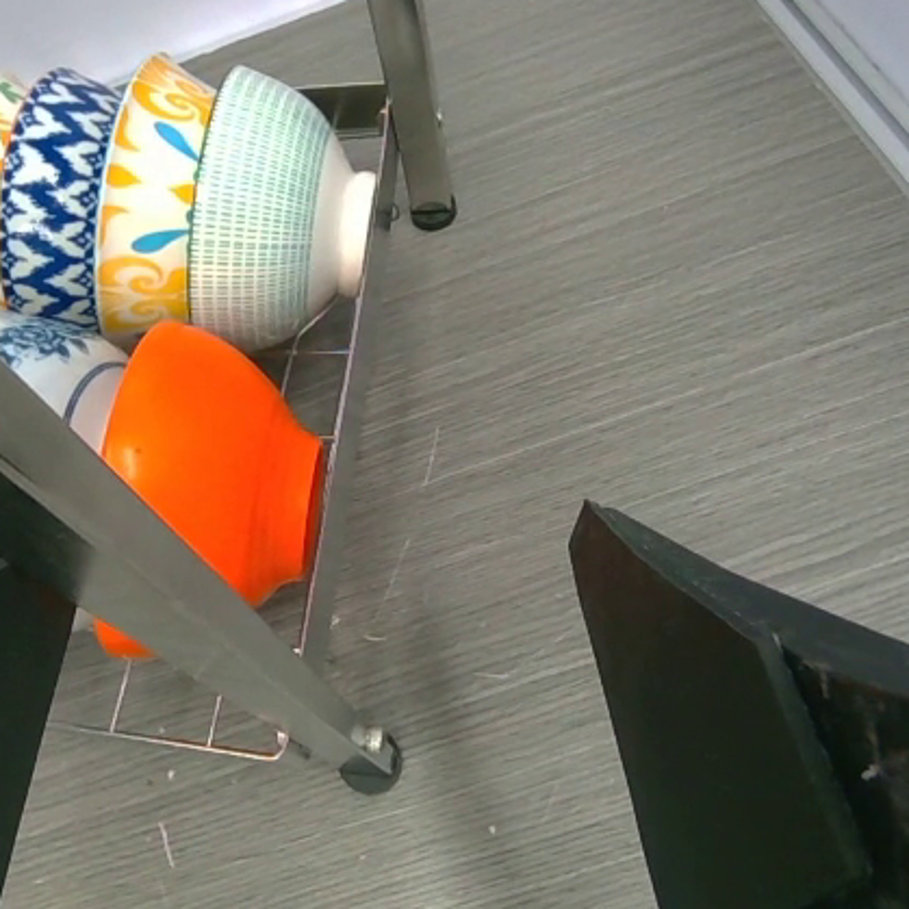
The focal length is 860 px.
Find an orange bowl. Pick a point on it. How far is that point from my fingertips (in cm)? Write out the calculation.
Where the fingertips would meet: at (325, 526), depth ≈ 14.9 cm
Orange bowl: at (207, 441), depth ≈ 24.7 cm
Ahead = object depth - fingertip depth = 24.7 - 14.9 = 9.8 cm
Right of the fingertips ≈ -3.6 cm
Down from the fingertips ≈ -1.3 cm
Distance = √(ahead² + right² + down²) = √(9.8² + (-3.6)² + (-1.3)²) = 10.5 cm
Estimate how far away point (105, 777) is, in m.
0.334
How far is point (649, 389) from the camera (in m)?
0.357
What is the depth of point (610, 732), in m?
0.300
